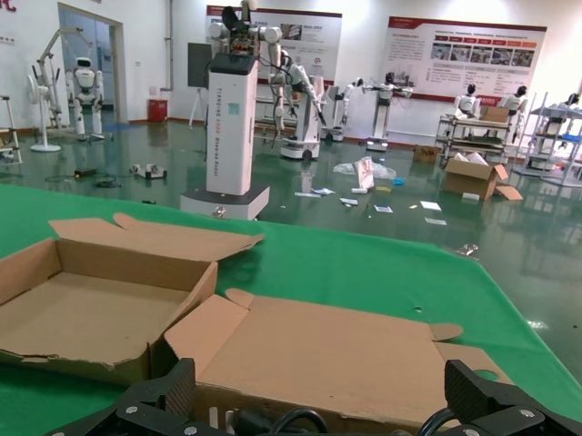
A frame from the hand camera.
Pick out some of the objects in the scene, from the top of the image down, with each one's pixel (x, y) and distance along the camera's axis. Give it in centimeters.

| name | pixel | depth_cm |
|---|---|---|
| wall poster board | [310, 38] | 637.6 |
| wall poster board | [438, 59] | 614.7 |
| white humanoid robot | [90, 82] | 537.4 |
| white standing fan | [36, 94] | 498.9 |
| white humanoid robot | [516, 104] | 565.8 |
| white humanoid robot | [467, 105] | 583.3 |
| red bin | [157, 109] | 698.0 |
| white humanoid robot | [335, 133] | 660.6 |
| white humanoid robot | [379, 140] | 650.4 |
| white humanoid robot | [305, 144] | 561.3 |
| clear plastic bag | [380, 172] | 498.4 |
| white mobile robot | [148, 172] | 403.0 |
| open cardboard box | [461, 177] | 467.8 |
| white humanoid robot | [229, 191] | 268.4 |
| open cardboard box | [97, 301] | 46.8 |
| open cardboard box | [364, 371] | 35.0 |

